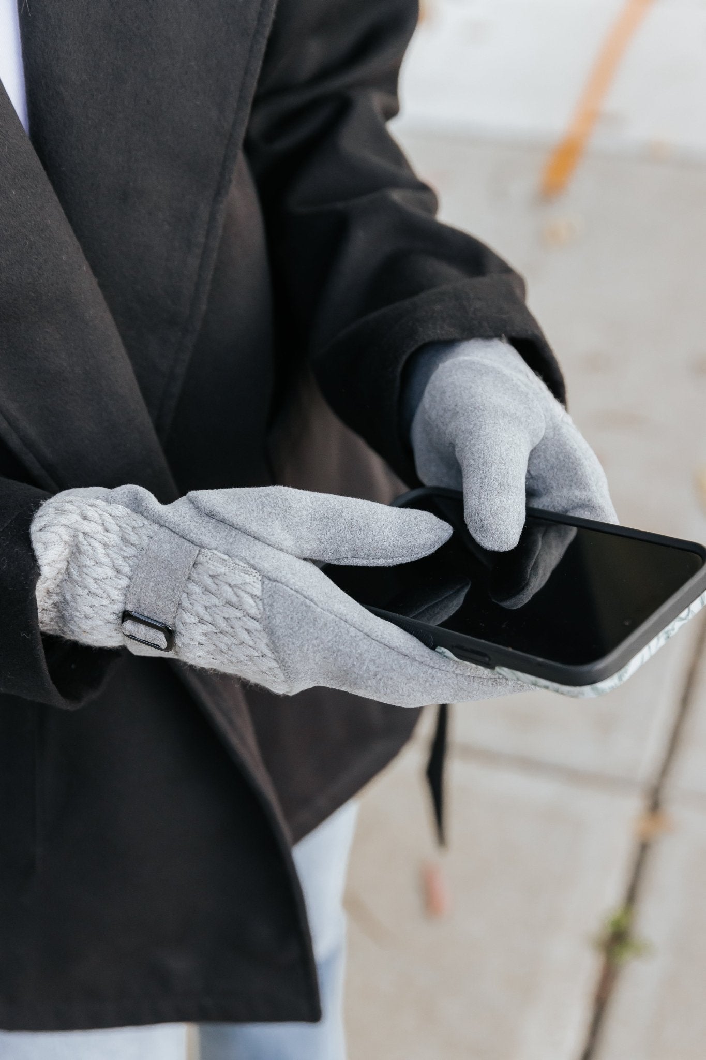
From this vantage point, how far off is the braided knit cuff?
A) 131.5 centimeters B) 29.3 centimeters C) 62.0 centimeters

C

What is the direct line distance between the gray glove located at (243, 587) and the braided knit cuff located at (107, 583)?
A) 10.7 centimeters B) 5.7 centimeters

B

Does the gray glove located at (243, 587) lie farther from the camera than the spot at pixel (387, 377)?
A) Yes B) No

B

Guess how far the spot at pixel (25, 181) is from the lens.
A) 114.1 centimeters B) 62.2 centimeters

B

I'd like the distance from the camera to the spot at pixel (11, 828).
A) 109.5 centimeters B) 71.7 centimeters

B

